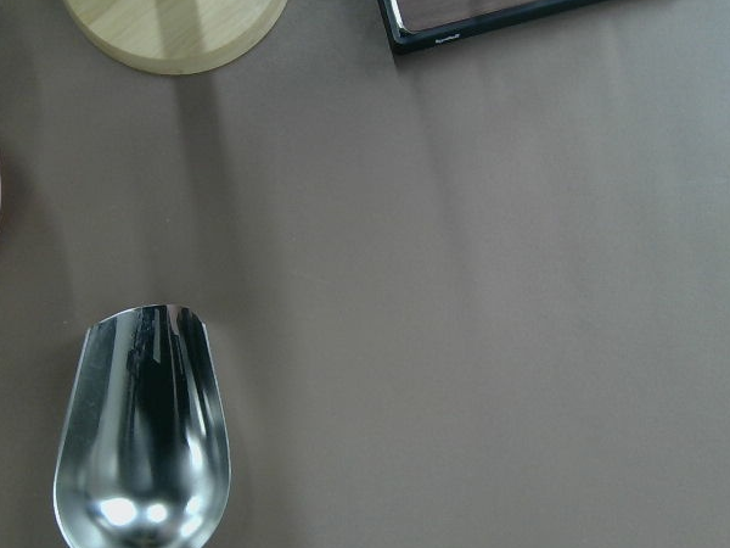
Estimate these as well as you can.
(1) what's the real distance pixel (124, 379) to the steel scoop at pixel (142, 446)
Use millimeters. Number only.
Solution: 40
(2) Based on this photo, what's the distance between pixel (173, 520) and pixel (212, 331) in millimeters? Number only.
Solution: 109
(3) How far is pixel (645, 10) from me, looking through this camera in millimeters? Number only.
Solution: 361
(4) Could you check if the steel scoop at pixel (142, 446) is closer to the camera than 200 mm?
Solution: No.
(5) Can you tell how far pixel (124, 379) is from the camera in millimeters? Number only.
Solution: 328
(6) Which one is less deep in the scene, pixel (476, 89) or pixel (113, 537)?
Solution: pixel (113, 537)
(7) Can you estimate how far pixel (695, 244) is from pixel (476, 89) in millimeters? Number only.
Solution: 169
